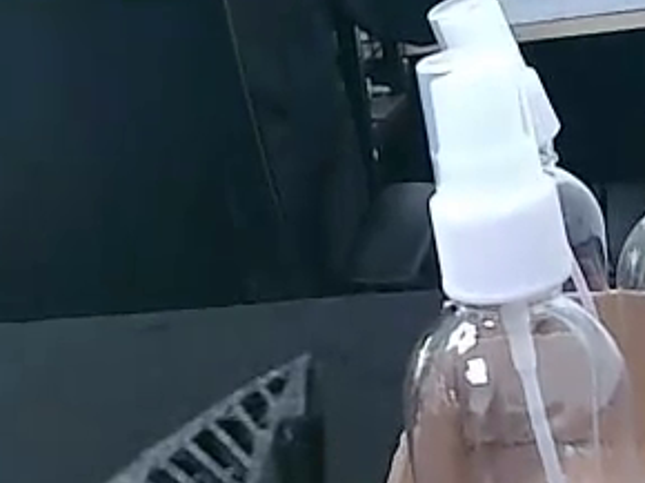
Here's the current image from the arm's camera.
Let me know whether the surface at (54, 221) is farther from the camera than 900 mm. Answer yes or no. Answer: No.
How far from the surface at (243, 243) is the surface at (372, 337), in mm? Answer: About 340 mm apart.
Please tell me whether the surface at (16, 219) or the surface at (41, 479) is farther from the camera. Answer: I'd go with the surface at (16, 219).
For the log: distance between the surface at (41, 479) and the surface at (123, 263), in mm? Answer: My estimate is 395 mm.
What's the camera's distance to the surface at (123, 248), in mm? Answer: Maybe 712 mm.
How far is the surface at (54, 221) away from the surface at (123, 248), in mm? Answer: 49 mm
